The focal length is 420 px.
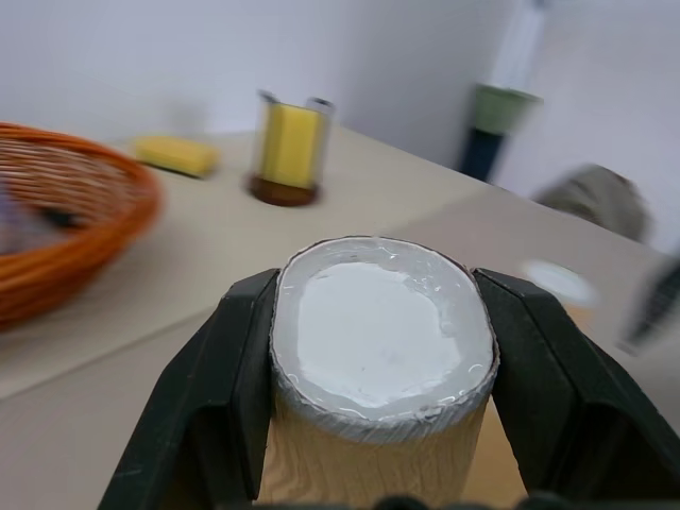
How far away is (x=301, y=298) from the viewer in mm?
89

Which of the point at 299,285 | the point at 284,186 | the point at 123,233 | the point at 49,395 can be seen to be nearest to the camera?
the point at 299,285

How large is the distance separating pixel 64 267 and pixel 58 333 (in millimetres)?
61

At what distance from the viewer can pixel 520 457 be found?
0.071 meters

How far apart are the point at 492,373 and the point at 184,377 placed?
0.172ft

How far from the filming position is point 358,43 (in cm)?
89.3

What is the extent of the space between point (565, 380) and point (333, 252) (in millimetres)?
58

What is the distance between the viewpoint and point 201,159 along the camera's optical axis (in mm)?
537

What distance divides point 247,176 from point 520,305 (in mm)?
542

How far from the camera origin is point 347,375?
0.075m

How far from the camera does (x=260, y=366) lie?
0.074 metres

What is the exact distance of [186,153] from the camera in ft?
1.779

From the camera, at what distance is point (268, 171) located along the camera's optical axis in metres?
0.533

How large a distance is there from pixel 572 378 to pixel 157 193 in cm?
33.4

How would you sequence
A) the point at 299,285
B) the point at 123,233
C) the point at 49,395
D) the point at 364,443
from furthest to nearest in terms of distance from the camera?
1. the point at 123,233
2. the point at 49,395
3. the point at 299,285
4. the point at 364,443

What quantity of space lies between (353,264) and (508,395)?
0.043m

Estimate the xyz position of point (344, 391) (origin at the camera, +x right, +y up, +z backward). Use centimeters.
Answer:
(0.1, -2.3, -7.2)

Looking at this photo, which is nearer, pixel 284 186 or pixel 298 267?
pixel 298 267

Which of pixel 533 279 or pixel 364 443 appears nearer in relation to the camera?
pixel 364 443

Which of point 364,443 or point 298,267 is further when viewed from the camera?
point 298,267

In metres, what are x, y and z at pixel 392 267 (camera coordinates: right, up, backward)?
(0.012, -0.003, -0.097)

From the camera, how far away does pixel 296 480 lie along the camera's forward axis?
0.084 m

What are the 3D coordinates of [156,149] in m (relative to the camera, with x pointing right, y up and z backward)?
(-0.235, 0.137, -0.537)
